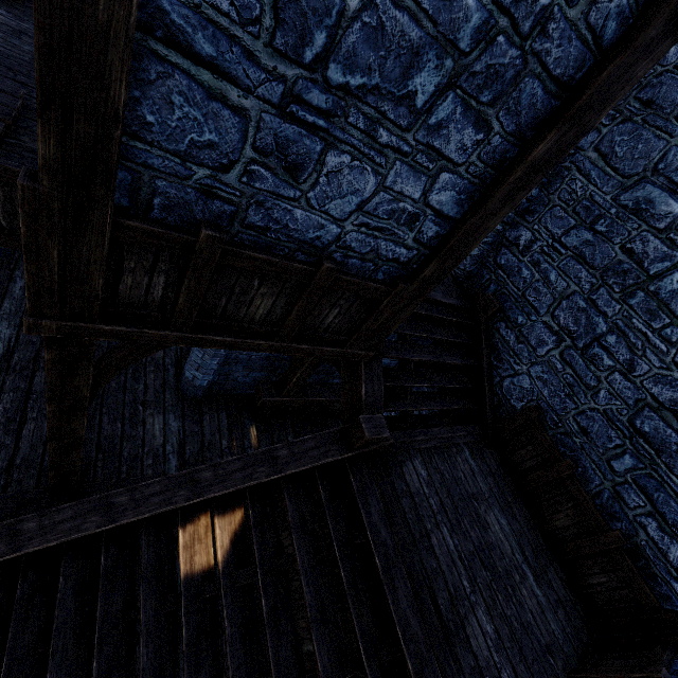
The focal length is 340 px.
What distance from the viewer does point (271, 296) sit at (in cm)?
313

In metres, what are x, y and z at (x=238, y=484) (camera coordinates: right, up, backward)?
(-1.15, -1.67, -3.89)

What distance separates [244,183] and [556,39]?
220cm

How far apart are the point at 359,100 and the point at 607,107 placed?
75.1 inches

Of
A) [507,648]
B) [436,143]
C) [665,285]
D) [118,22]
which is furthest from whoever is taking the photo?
[665,285]

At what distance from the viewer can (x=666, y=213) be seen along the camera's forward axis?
4727mm

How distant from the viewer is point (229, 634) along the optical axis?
3.29 m

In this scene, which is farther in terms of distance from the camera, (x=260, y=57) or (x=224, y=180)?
(x=224, y=180)

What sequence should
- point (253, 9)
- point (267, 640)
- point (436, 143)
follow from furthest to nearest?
point (267, 640)
point (436, 143)
point (253, 9)

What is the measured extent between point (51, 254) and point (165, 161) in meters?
0.95

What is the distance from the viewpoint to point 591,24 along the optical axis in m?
2.14

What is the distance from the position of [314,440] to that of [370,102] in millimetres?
3488

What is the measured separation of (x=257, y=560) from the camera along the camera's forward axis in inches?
143

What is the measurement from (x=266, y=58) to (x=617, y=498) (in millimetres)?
6535

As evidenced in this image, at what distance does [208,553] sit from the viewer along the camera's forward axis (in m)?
3.75

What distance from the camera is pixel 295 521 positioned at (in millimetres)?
3832

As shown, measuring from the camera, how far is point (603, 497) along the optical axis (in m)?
4.99

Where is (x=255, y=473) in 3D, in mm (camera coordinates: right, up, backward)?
(-975, -1570, -3973)

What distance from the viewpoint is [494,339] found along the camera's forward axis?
6590 mm

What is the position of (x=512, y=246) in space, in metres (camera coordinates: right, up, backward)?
(3.31, 1.77, -6.48)

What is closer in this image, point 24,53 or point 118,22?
point 118,22

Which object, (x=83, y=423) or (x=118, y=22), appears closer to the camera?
(x=118, y=22)

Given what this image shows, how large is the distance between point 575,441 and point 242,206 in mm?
5880
